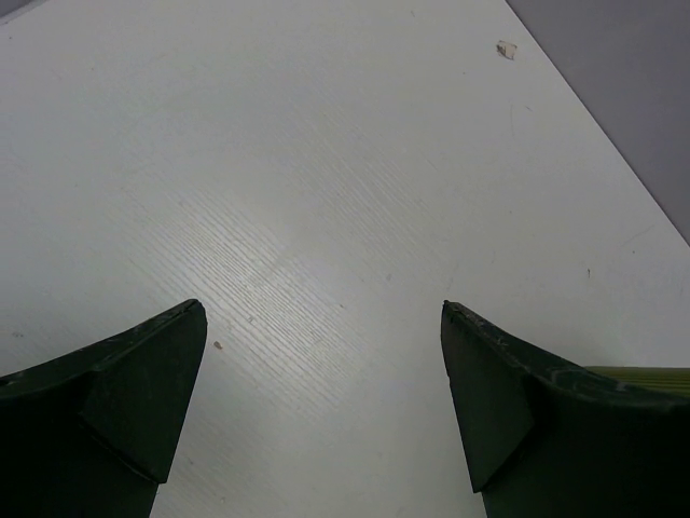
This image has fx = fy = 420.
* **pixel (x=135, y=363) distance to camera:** 0.10m.
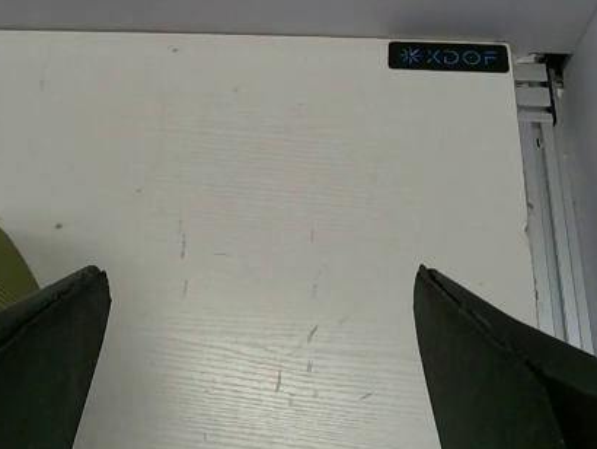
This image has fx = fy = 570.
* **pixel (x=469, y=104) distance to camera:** 0.52m.
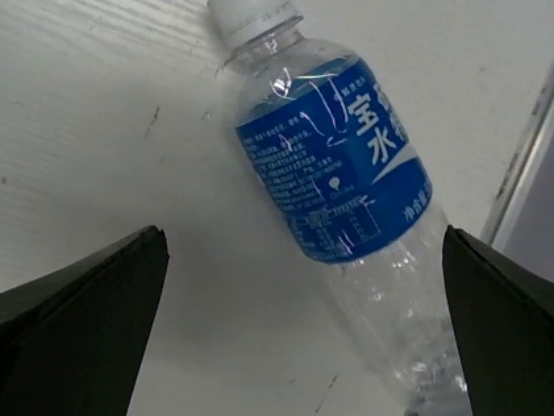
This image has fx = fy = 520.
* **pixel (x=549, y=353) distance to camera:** 0.08m.
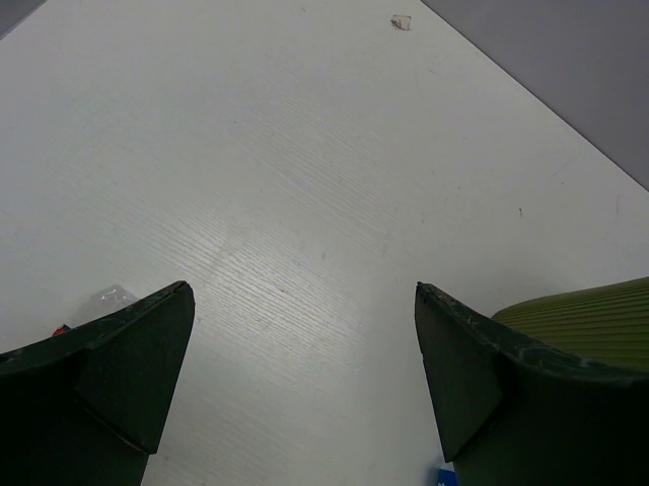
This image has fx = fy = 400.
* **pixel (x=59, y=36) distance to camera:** 0.33m.
